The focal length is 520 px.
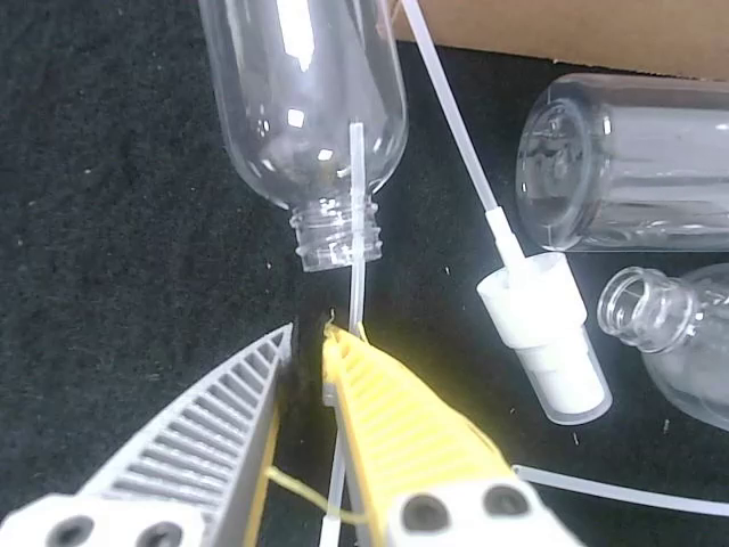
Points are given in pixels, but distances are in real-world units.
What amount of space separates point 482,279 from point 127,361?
10.1 cm

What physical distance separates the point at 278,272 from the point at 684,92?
0.362 feet

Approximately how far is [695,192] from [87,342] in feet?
0.514

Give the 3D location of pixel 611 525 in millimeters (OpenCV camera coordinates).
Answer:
(73, 73, 146)

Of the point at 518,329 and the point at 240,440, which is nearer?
the point at 240,440

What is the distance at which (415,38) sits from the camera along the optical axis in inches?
5.95

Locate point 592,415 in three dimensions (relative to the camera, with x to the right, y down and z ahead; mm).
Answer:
(62, 38, 135)

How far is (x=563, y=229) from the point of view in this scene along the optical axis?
12.6cm

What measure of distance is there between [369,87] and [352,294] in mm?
55

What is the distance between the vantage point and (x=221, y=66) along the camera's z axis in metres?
0.115

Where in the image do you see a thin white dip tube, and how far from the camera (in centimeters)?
(354, 228), 11.2 centimeters

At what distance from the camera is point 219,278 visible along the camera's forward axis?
0.471 ft

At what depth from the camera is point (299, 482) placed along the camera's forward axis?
0.139m

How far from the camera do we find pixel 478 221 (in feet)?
0.500

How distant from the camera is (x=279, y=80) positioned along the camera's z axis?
0.108 meters

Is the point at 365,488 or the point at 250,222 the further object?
the point at 250,222

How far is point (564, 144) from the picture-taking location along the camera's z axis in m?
0.125

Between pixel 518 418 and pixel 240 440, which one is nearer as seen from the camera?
pixel 240 440
